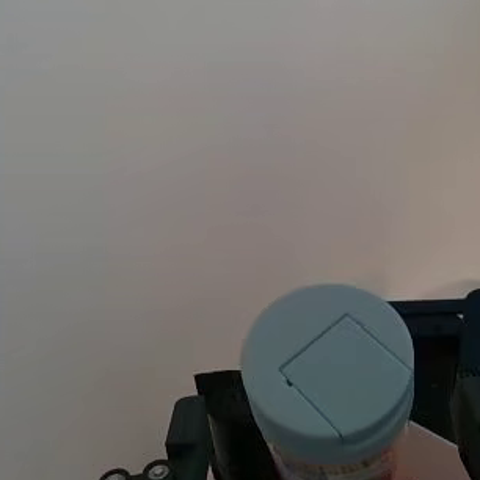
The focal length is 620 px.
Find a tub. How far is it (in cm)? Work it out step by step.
Pixel: (325, 378)
Opposite edges: (243, 385), (413, 385)
Size in pixels = 413 - 243 = 170 px
Actual size ≈ 4.6 cm
Depth = focal length * actual size / size in pixels = 620 * 4.6 / 170 = 16.8 cm
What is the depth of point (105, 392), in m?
0.413
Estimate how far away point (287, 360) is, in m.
0.173
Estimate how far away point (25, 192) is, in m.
0.350
